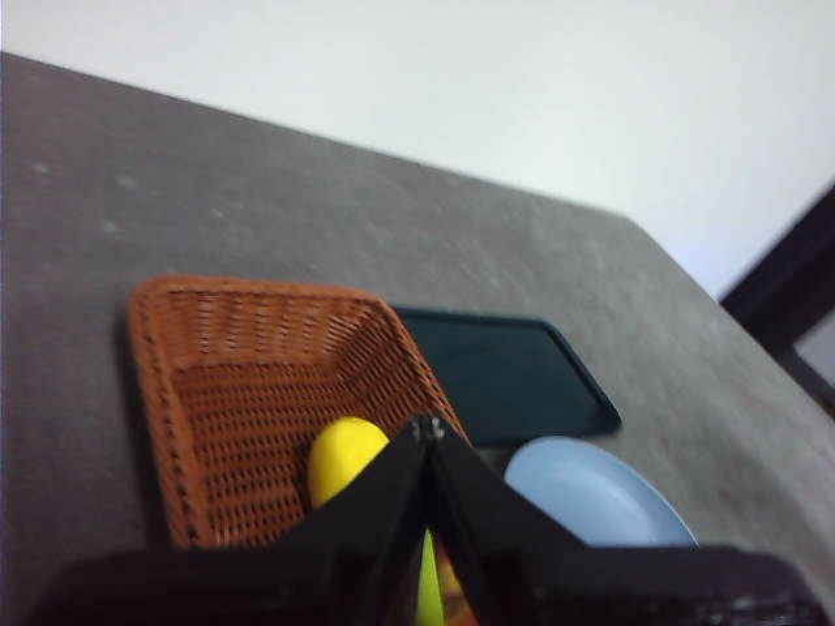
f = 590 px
is the basket at (249, 393) left of the jaws
(Y/N) -> Y
